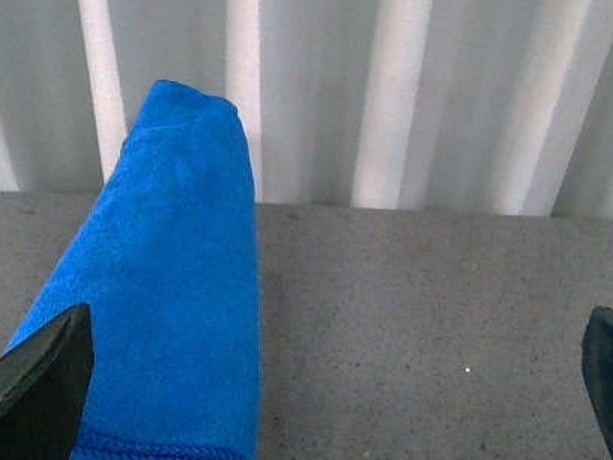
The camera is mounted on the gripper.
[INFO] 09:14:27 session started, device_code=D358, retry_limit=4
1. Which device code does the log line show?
The log line shows device code D358.
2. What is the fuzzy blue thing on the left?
A cloth, likely a towel
3. Is the towel at column 166, row 286 less than 30 inches away from where the picture was taken? (Y/N)
Y
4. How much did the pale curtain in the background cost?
Can't tell its price from a photo
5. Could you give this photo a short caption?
Gripper view of a speckled surface
